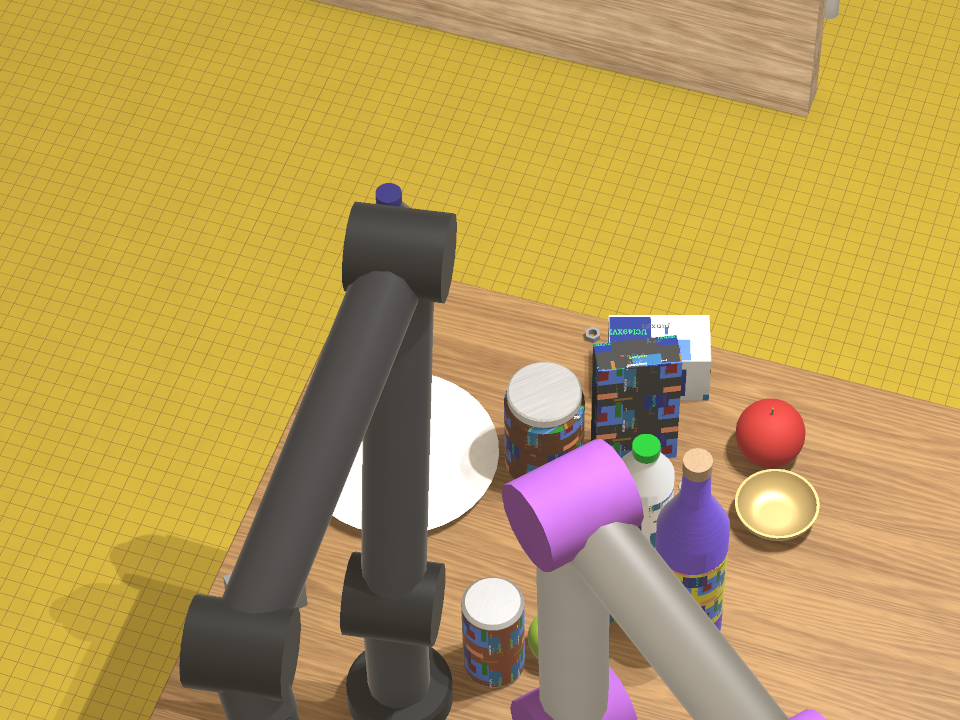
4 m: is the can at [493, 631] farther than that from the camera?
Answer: No.
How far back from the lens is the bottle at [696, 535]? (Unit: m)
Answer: Roughly 3.06 m.
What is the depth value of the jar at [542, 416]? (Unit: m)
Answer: Roughly 3.25 m.
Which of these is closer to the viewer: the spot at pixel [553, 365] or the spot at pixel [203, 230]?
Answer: The spot at pixel [553, 365].
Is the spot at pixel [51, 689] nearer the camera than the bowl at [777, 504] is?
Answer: No.
